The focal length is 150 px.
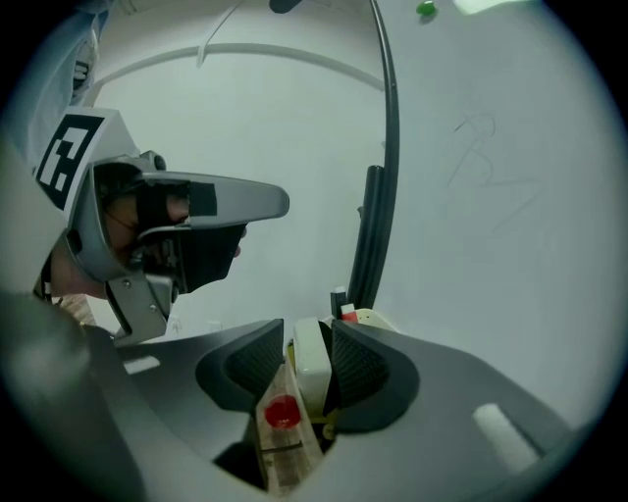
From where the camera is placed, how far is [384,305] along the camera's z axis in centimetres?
14.9

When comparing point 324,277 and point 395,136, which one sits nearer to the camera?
point 395,136

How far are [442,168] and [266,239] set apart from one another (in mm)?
700

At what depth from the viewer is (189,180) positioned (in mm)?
62

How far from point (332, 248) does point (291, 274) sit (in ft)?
0.85

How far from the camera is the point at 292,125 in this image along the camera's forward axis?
0.61 metres

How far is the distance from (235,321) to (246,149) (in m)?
0.92

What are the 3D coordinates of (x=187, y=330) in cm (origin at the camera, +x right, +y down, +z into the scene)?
(-79.2, 51.5, 69.2)

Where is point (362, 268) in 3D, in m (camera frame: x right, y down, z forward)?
(0.058, 0.023, 0.171)

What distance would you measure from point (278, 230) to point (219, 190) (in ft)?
2.12

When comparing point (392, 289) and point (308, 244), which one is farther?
point (308, 244)

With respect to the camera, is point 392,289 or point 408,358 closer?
point 408,358

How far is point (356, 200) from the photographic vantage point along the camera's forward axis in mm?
783

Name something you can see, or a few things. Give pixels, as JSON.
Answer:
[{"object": "upright eraser", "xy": [311, 368]}]

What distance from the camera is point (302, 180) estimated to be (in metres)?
0.69

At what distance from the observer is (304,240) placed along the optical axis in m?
0.76

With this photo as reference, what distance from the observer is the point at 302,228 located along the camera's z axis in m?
0.74

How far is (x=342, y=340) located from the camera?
9.1cm
